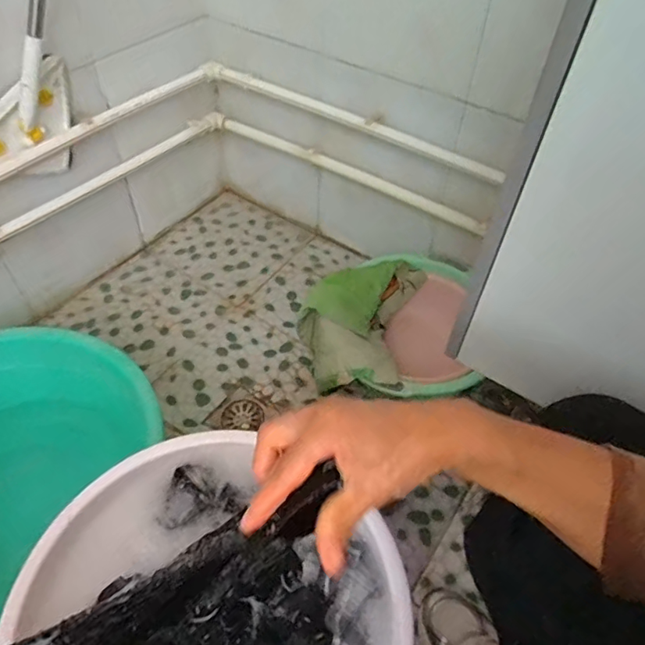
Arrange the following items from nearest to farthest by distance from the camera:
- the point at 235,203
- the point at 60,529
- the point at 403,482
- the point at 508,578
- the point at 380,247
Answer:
the point at 403,482 → the point at 60,529 → the point at 508,578 → the point at 380,247 → the point at 235,203

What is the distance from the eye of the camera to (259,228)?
4.392ft

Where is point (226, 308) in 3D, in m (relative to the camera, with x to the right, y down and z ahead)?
(-0.211, -0.030, 1.159)

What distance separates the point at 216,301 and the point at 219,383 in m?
0.217

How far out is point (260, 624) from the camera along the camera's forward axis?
0.465m

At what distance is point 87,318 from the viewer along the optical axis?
111.8cm

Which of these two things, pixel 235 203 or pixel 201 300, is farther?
pixel 235 203

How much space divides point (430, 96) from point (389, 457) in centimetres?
77.9

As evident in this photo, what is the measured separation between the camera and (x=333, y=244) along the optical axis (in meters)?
1.291

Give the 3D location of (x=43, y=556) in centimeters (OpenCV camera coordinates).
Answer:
(-25.0, 20.9, 47.1)

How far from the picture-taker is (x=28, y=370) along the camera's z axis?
0.850m

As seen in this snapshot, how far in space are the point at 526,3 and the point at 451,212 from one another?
37.0 cm

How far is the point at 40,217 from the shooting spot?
1011 millimetres

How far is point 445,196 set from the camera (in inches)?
39.33

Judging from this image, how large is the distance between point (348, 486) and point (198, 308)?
0.875 metres

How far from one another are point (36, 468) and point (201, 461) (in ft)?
1.621

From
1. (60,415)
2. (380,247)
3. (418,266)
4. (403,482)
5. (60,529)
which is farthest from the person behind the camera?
(380,247)

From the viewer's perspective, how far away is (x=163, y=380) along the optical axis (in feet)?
3.371

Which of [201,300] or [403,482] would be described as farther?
[201,300]

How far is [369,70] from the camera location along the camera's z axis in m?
1.019

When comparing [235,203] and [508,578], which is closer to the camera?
[508,578]

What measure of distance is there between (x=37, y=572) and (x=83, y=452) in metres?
0.476

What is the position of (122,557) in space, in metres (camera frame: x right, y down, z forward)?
(-0.194, 0.228, 0.510)
